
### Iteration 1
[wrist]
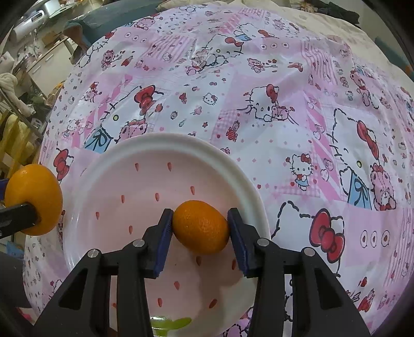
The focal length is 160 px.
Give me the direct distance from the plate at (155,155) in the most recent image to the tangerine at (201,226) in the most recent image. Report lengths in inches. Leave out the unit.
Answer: 3.6
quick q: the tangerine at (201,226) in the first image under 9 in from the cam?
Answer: yes

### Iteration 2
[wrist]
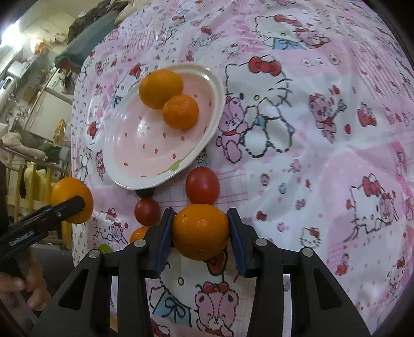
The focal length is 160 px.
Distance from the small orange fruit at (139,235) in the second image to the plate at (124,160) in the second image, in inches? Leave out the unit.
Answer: 4.5

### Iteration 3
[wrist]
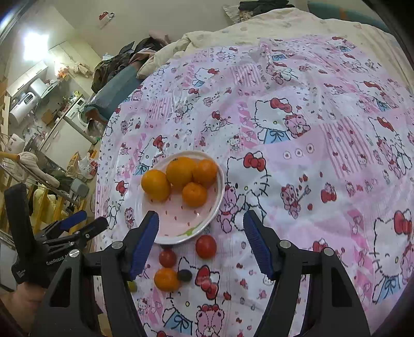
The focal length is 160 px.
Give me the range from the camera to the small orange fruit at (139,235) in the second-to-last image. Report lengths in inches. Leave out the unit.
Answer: 5.9
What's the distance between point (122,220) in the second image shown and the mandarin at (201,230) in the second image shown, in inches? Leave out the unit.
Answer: 6.0

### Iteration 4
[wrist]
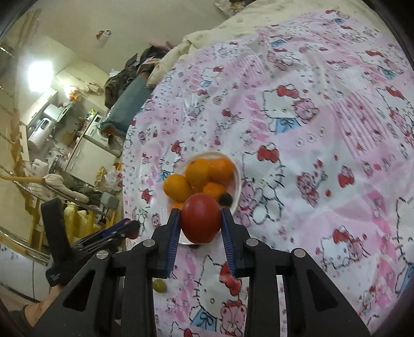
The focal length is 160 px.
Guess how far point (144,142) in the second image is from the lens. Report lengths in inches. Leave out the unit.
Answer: 8.7
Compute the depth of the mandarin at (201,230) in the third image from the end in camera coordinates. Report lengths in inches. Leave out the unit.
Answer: 3.8
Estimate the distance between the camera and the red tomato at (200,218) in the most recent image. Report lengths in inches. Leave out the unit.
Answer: 4.2
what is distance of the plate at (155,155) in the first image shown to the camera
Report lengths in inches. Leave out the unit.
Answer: 6.1
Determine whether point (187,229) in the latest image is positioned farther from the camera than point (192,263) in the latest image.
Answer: no
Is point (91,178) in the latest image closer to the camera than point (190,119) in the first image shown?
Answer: no
